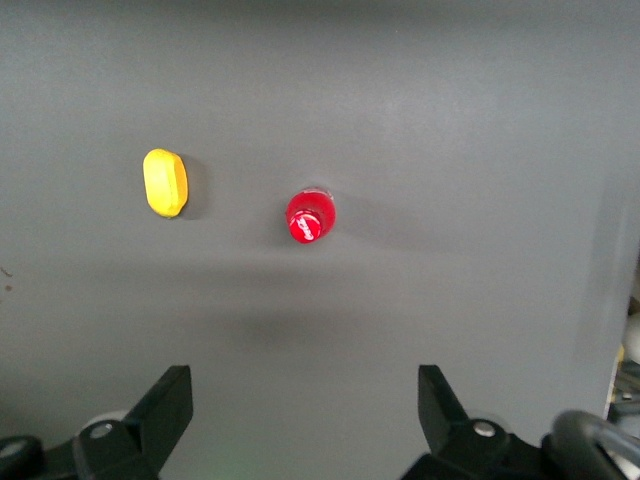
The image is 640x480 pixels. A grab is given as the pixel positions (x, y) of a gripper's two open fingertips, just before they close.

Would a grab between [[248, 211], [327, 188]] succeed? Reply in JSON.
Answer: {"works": false, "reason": "slips"}

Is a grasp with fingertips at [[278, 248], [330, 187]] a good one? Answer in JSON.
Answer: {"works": true}

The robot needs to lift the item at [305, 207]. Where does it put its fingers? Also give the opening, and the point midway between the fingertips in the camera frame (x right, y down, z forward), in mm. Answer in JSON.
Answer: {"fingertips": [[279, 205], [334, 224]], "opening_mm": 53, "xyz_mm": [-16, -23, 350]}

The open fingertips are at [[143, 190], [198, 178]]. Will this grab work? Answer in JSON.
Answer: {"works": true}

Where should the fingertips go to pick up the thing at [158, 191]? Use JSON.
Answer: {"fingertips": [[160, 147], [177, 218]]}

